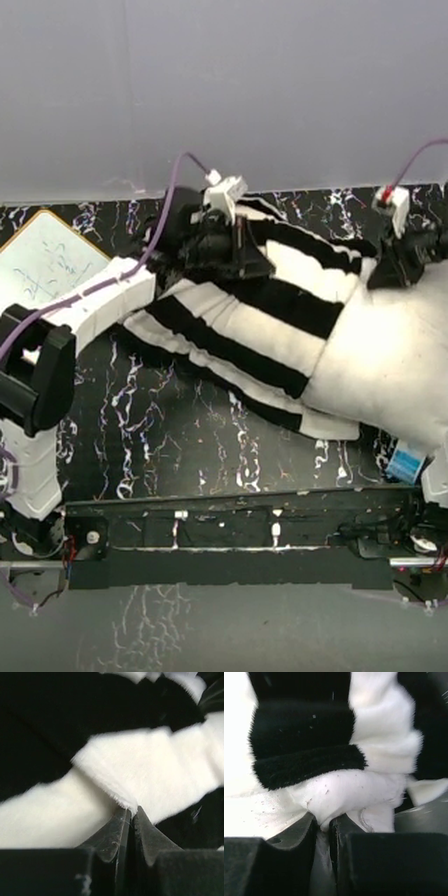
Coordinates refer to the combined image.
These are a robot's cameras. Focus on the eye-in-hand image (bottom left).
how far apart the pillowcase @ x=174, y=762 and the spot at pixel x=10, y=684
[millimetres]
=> Approx. 130 mm.
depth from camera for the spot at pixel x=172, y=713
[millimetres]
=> Approx. 202 mm.
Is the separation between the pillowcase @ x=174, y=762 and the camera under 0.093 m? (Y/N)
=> N.
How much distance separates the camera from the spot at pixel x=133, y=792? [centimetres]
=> Approx. 15.2 cm.
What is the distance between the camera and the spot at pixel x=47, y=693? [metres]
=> Approx. 0.162 m.
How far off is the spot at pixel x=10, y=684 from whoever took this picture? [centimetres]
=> Approx. 15.6 cm.
